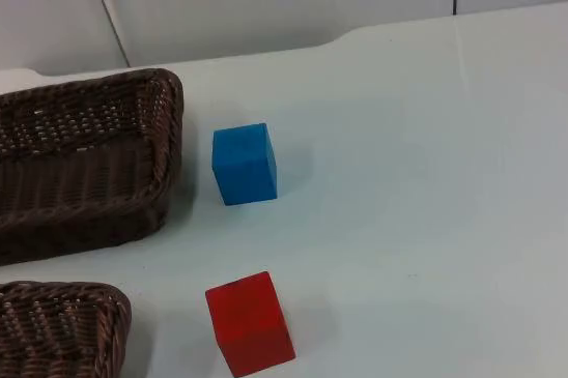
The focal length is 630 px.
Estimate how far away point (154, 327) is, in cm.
50.1
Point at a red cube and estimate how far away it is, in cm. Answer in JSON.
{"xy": [250, 323], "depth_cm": 42.9}
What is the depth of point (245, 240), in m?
0.546
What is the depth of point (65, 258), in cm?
56.7
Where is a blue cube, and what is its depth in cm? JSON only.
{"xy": [244, 164], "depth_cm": 54.0}
